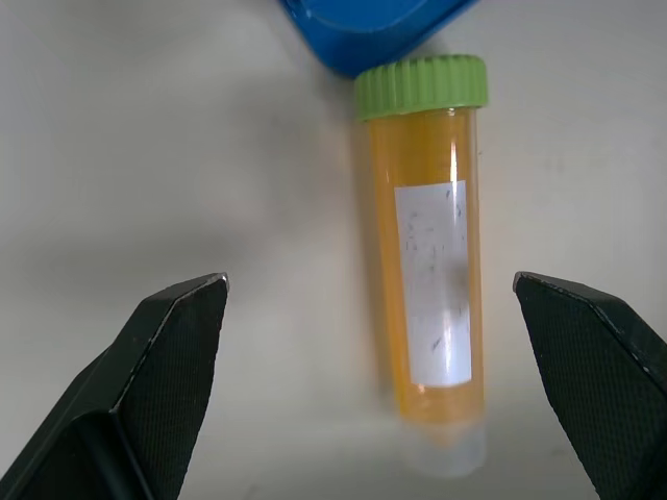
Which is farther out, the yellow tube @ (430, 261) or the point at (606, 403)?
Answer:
The yellow tube @ (430, 261), I'd say.
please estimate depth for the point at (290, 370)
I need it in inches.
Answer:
Close to 5.6 inches.
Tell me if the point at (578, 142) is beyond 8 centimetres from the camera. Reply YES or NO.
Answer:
YES
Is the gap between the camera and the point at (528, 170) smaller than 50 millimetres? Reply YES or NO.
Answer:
NO
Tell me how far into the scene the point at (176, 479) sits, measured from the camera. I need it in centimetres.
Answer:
7.0 centimetres, roughly.
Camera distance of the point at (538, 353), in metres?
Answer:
Depth: 0.091 metres.
